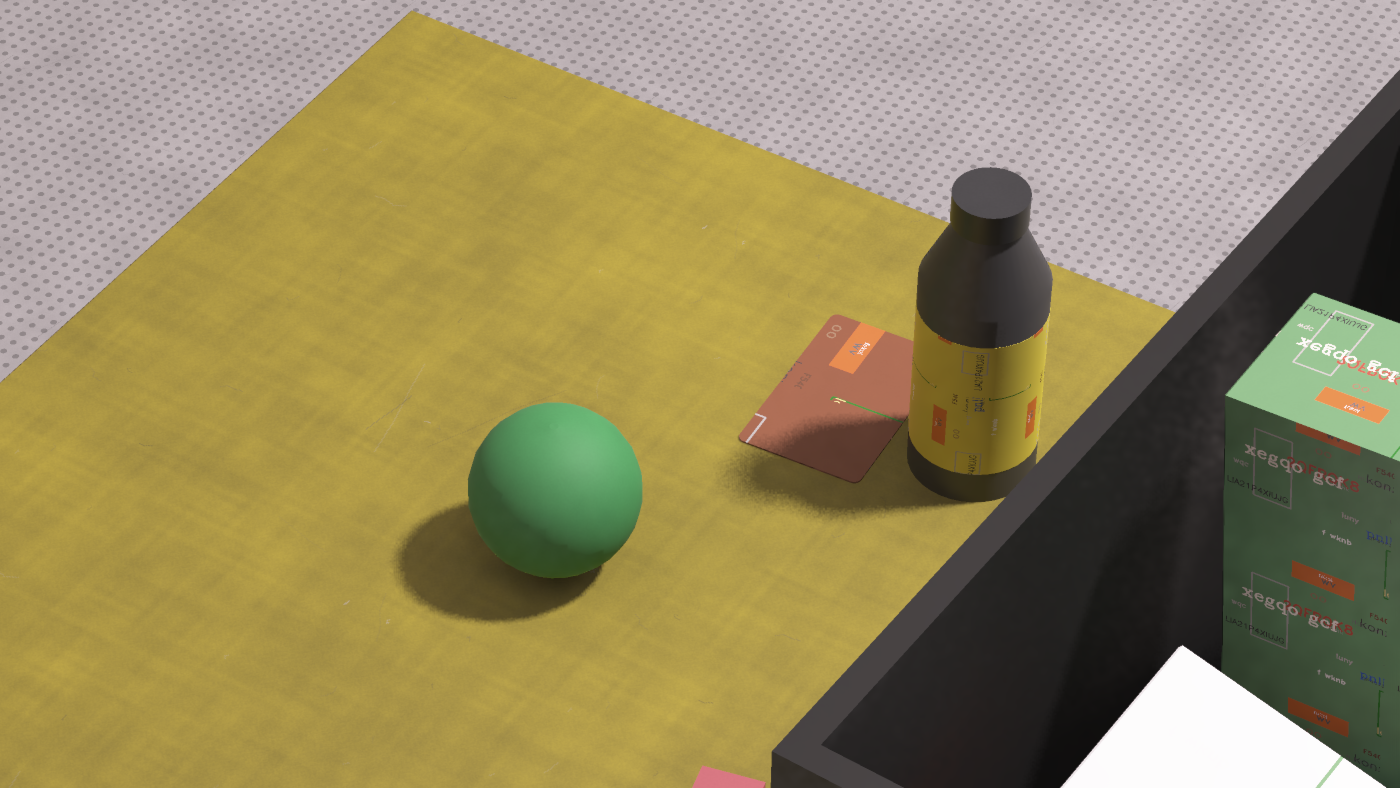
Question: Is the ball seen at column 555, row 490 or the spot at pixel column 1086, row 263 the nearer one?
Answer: ball seen at column 555, row 490

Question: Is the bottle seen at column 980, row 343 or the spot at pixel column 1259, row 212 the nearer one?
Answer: bottle seen at column 980, row 343

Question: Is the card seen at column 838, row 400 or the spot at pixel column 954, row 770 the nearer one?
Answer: spot at pixel column 954, row 770

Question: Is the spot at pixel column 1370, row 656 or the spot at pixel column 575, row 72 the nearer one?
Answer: spot at pixel column 1370, row 656

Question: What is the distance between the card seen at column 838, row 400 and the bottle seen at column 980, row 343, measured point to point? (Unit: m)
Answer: 0.1

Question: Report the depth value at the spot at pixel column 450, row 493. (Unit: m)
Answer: 1.6

